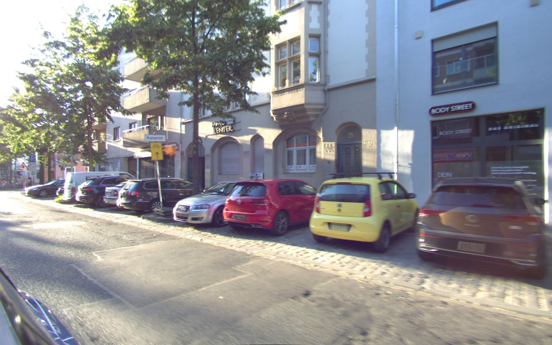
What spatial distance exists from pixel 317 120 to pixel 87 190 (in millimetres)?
12033

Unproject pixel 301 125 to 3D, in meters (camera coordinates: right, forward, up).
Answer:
(1.44, 14.05, 2.20)

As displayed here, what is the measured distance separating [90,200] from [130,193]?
16.0 ft

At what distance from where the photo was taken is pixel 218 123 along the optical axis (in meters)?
18.3

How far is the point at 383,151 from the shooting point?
1148 cm

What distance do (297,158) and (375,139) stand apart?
4.42 meters

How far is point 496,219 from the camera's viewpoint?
4.00m

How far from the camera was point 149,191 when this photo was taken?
11822mm

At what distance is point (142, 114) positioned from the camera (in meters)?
25.4

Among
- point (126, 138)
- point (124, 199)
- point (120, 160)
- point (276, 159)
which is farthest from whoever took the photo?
point (120, 160)

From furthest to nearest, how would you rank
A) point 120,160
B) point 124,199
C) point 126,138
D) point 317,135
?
point 120,160 > point 126,138 > point 317,135 > point 124,199

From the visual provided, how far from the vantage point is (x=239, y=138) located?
55.9 ft

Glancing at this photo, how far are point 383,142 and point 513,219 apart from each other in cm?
787

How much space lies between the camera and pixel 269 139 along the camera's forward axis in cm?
1549

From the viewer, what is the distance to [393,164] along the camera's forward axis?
11240 millimetres

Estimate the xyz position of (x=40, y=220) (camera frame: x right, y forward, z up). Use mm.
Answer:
(-8884, 10995, -1809)

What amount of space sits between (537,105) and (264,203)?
28.4ft

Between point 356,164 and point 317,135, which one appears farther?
point 317,135

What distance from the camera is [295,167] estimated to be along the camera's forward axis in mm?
14891

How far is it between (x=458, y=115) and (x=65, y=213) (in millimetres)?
16994

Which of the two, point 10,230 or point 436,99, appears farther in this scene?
point 436,99

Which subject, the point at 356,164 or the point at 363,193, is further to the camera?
the point at 356,164

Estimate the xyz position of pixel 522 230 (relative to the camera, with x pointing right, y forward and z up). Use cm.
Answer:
(341, 391, -78)
